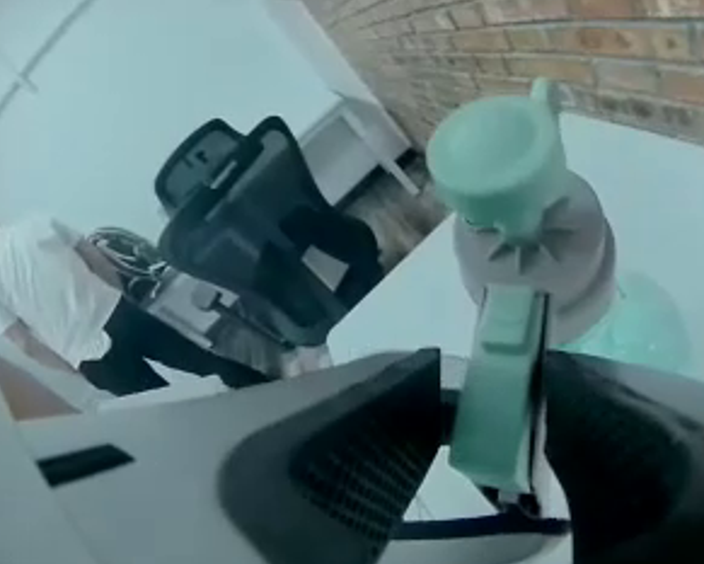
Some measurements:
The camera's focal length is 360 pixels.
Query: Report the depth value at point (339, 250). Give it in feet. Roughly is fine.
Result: Depth: 4 feet.
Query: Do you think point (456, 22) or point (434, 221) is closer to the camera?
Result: That's point (456, 22).
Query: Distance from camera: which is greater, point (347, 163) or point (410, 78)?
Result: Farther: point (347, 163)
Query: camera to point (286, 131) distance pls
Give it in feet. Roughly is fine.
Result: The camera is 4 feet from point (286, 131).
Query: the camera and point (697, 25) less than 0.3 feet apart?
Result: No.
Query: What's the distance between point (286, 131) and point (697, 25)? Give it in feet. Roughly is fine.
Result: That's roughly 4 feet.
